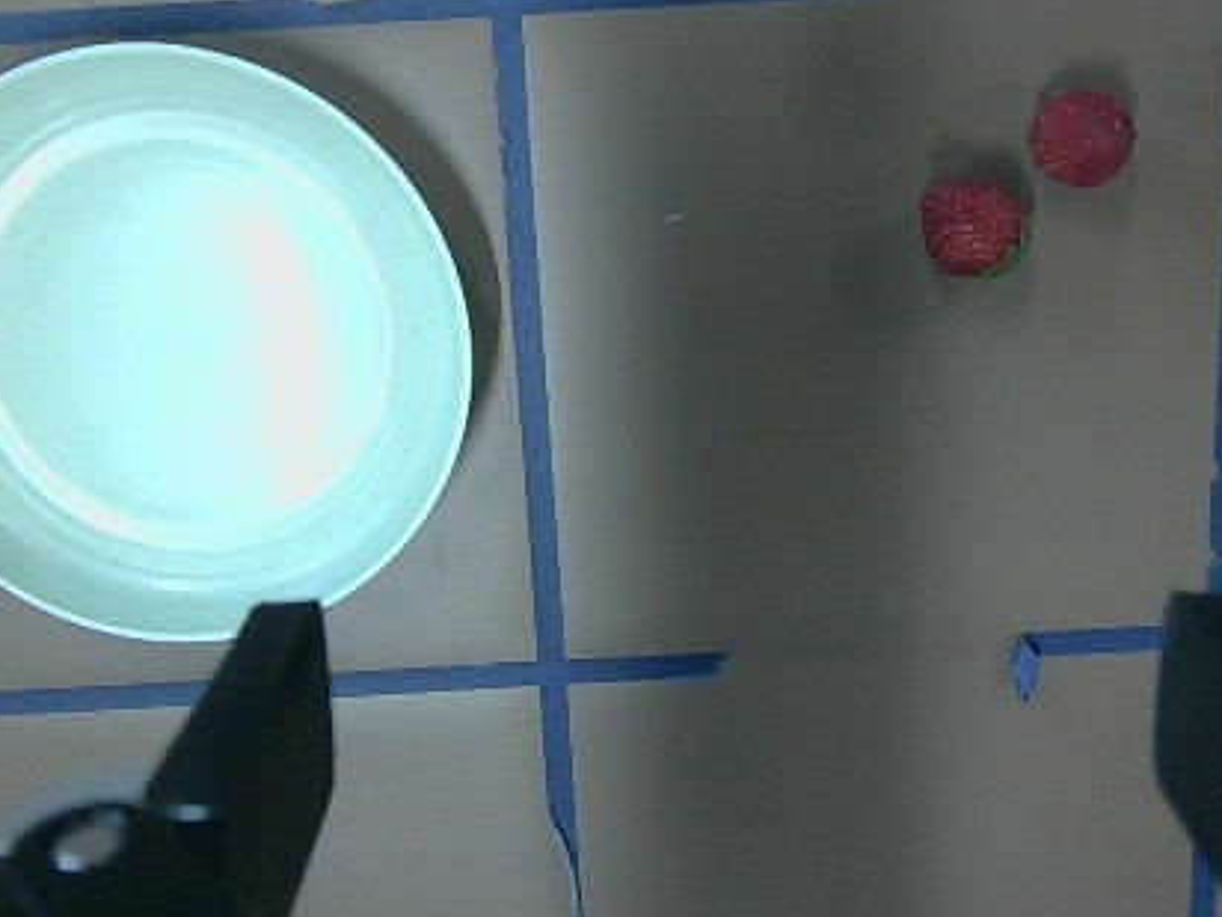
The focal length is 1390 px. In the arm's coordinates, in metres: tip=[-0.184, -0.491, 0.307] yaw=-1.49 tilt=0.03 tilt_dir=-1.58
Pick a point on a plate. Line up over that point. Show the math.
Plate: pixel (164, 342)
Going straight down, the gripper lands at: (671, 223)
Error right in the image: about -0.170 m
Error up in the image: about -0.036 m
Image right, in the arm's axes = (cos(yaw), sin(yaw)) = (cos(-1.49), sin(-1.49)) = (0.081, -0.997)
Image up, in the arm's axes = (-sin(yaw), cos(yaw)) = (0.997, 0.081)
Move = error right * image right + error up * image up = -0.170 * (0.081, -0.997) + (-0.036) * (0.997, 0.081) = (-0.050, 0.167) m
New position = tip + move = (-0.184, -0.491) + (-0.050, 0.167) = (-0.234, -0.324) m
Length of the move = sqrt((-0.050)^2 + 0.167^2) = 0.174 m
Lined up before moving (within 0.02 m)? 0.174 >= 0.02, so no
